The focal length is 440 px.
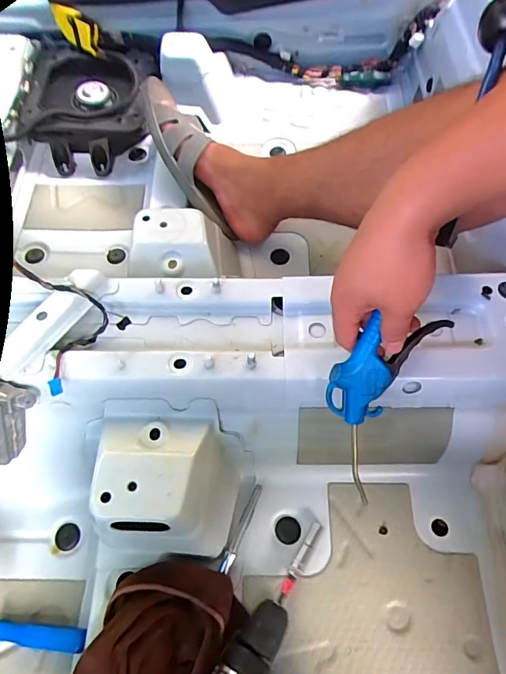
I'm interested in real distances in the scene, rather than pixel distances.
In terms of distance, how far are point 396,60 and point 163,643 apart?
3.368 ft

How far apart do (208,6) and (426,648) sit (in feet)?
3.358

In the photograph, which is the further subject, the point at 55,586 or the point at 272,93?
the point at 272,93

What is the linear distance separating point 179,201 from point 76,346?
32.5cm

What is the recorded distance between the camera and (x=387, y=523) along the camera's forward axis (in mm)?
517

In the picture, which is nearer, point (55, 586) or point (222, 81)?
point (55, 586)

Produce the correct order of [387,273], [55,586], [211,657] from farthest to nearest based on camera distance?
[55,586], [211,657], [387,273]

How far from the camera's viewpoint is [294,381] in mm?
455

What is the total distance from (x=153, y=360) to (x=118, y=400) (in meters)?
0.062

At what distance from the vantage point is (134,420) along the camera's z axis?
485mm

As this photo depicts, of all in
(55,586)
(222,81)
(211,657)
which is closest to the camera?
(211,657)

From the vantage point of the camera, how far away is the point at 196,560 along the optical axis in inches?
19.37

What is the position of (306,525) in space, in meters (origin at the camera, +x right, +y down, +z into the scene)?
(0.064, 0.226, 0.521)

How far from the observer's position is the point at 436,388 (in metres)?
0.458

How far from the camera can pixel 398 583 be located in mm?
492

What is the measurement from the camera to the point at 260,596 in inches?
19.11

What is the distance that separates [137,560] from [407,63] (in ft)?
3.234

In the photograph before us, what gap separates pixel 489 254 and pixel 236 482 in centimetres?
43.7

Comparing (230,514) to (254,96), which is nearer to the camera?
(230,514)

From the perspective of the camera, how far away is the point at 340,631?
474 mm

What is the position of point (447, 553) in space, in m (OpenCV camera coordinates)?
(0.225, 0.250, 0.503)

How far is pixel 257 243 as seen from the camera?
69.5cm

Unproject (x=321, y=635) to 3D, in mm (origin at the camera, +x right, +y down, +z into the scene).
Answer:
(74, 324, 472)
